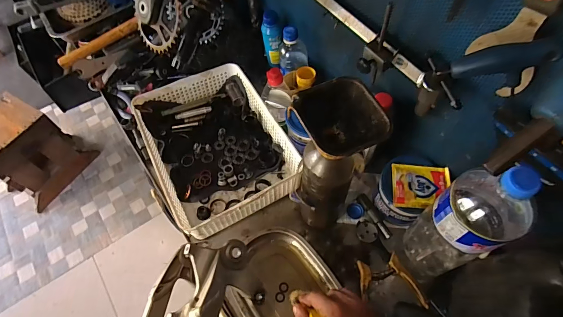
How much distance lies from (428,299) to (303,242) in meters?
0.227

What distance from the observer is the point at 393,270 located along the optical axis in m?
0.557

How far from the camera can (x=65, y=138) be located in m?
1.498

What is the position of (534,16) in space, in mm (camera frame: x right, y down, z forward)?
(247, -139, 312)

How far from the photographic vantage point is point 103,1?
0.812m

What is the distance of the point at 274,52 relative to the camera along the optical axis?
75.0 centimetres

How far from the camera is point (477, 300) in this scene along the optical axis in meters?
0.462

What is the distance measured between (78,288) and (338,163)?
1455 millimetres

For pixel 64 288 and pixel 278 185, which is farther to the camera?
pixel 64 288

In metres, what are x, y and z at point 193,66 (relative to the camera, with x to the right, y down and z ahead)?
(-0.210, -0.220, 0.760)

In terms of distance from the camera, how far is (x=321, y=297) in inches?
17.15

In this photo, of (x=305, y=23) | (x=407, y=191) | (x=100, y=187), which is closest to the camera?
(x=407, y=191)

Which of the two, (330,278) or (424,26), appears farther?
(330,278)

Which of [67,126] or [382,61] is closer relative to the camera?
[382,61]

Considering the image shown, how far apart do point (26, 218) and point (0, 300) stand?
363 mm

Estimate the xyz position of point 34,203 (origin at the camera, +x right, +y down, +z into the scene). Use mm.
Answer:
(-1187, 217, 1535)

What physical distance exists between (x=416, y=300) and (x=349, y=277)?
11.5 centimetres

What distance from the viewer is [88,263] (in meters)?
1.420

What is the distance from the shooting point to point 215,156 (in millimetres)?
684

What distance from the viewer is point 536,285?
1.296ft

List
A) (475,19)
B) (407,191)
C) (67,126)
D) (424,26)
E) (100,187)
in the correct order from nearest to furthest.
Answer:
(475,19) < (424,26) < (407,191) < (100,187) < (67,126)

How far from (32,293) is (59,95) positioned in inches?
36.29

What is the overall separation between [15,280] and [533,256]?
5.994 feet
